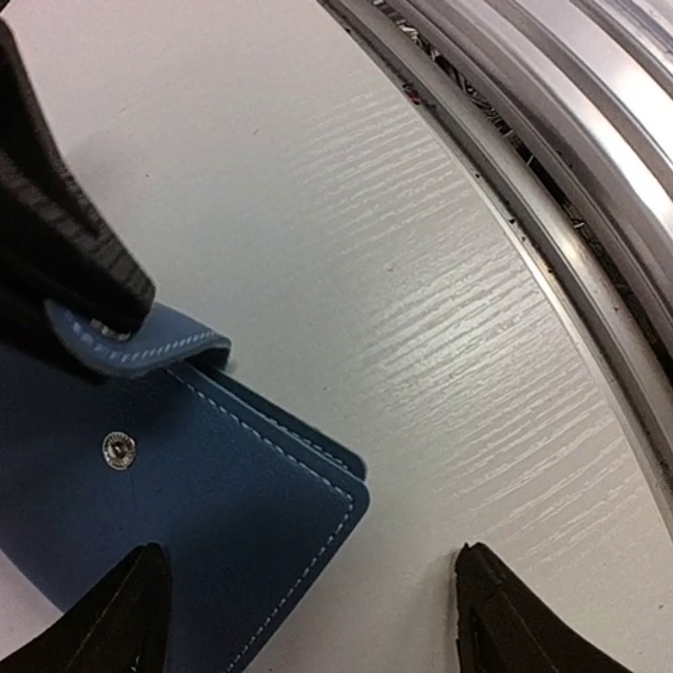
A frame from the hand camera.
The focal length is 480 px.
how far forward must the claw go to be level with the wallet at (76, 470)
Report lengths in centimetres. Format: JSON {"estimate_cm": 1.6}
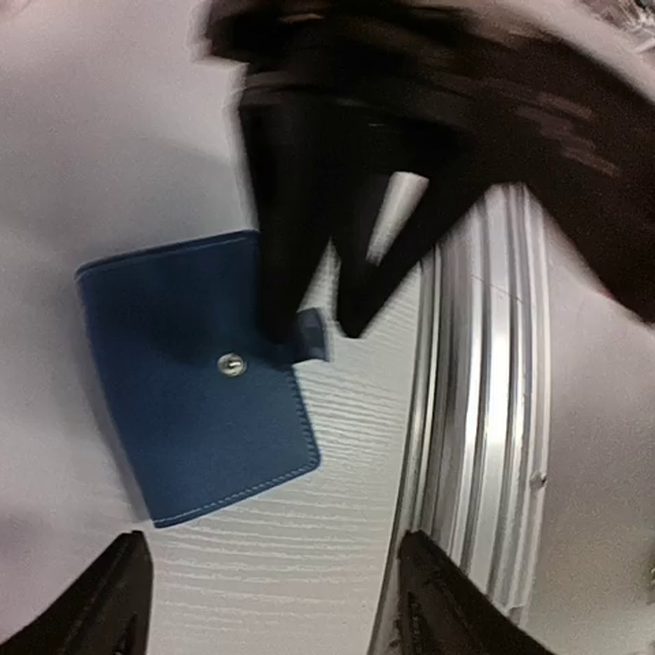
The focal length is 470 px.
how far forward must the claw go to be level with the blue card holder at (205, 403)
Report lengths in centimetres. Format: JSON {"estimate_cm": 8.5}
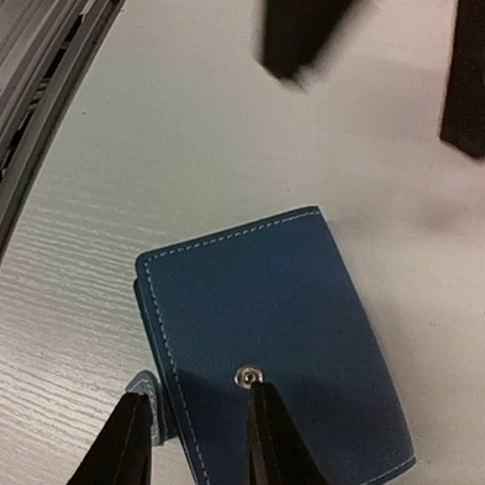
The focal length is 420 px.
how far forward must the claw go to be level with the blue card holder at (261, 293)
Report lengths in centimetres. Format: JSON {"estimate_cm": 5.0}
